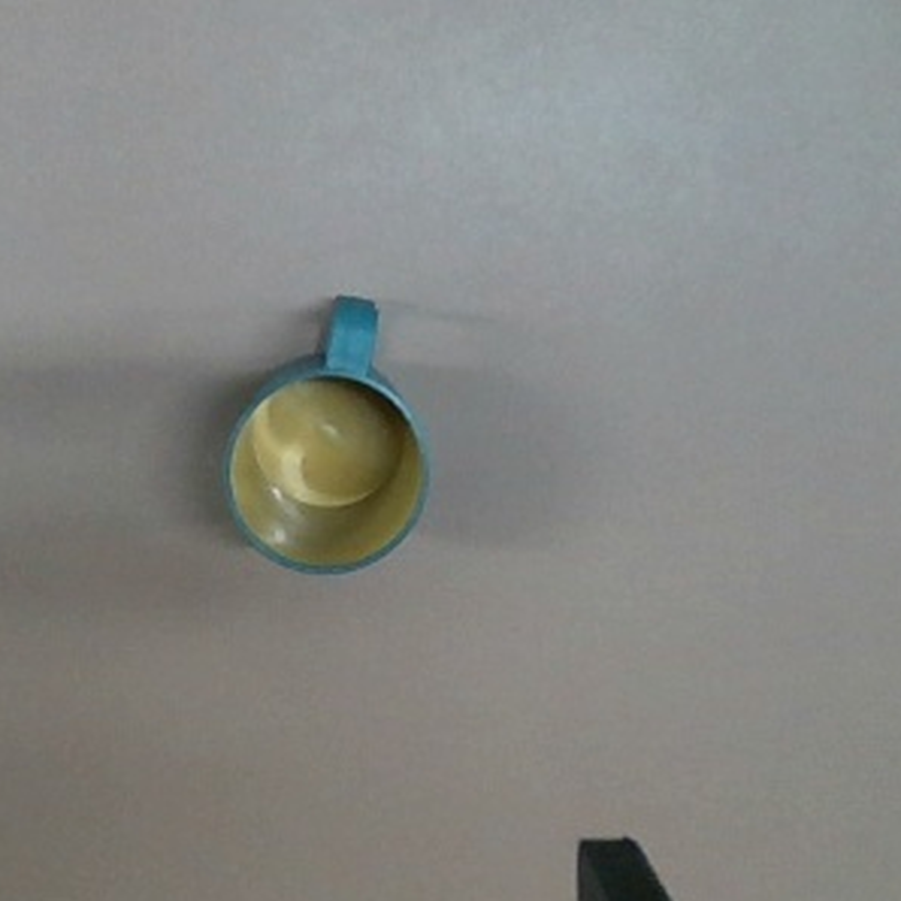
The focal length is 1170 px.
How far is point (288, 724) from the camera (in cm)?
57.5
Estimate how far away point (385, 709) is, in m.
0.572
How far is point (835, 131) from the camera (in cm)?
51.5
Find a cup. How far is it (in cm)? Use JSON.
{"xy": [325, 473], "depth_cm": 54.9}
